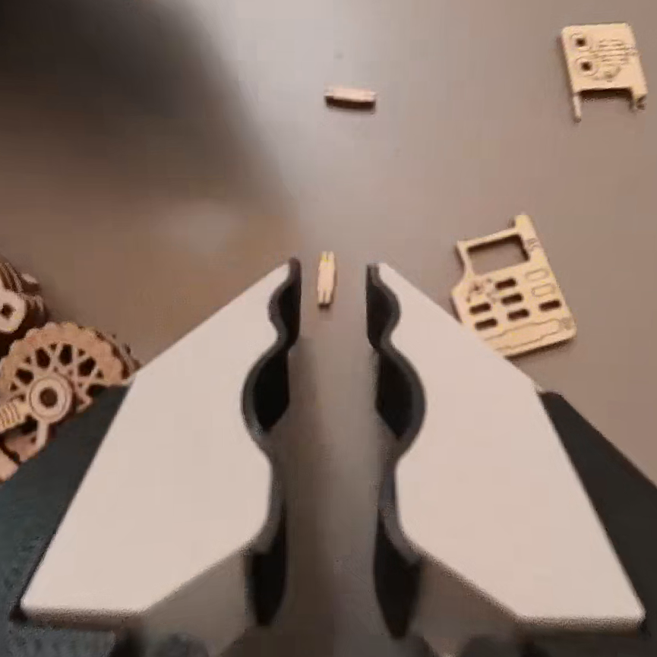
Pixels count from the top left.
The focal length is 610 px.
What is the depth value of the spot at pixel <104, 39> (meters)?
Roughly 0.195 m
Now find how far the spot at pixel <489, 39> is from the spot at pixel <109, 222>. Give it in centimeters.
Roughly 13.0 cm
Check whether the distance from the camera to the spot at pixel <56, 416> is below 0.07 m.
No
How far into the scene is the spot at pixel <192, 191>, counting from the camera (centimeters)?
Roughly 17.8 cm
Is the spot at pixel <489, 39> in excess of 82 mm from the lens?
Yes
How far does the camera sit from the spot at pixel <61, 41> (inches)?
Roughly 7.7 in
